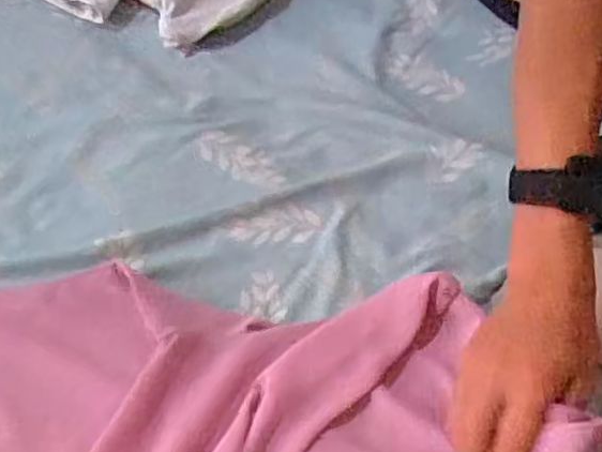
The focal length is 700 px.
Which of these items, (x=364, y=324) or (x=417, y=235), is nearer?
(x=364, y=324)

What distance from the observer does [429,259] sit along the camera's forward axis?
22.03 inches

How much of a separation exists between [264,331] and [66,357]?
0.466 feet

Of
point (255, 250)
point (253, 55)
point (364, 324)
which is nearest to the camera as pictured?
point (364, 324)

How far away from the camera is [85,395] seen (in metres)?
0.49

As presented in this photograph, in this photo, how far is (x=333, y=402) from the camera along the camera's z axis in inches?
19.06

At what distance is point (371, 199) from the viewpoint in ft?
1.93

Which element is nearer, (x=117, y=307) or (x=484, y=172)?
(x=117, y=307)

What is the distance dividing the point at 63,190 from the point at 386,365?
29.8cm

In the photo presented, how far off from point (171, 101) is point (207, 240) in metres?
0.15

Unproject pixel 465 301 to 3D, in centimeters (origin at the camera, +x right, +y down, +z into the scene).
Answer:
(11.9, 5.5, 50.3)

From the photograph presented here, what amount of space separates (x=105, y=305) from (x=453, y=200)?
0.973ft

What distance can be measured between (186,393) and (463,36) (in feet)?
1.42

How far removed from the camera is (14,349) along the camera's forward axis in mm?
503

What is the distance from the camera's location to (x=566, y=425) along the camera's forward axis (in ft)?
1.30

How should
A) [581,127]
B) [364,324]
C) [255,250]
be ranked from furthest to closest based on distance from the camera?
[255,250] → [364,324] → [581,127]

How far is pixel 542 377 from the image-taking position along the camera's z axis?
40.3 cm

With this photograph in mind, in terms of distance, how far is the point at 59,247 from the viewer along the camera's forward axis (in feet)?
1.78

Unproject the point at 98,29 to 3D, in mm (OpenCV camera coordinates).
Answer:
(-191, -185, 667)

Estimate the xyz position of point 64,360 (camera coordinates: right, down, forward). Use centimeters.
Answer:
(-16.9, 9.6, 50.2)

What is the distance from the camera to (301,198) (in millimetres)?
586

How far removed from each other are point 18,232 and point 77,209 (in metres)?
0.05

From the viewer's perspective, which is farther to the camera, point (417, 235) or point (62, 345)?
point (417, 235)
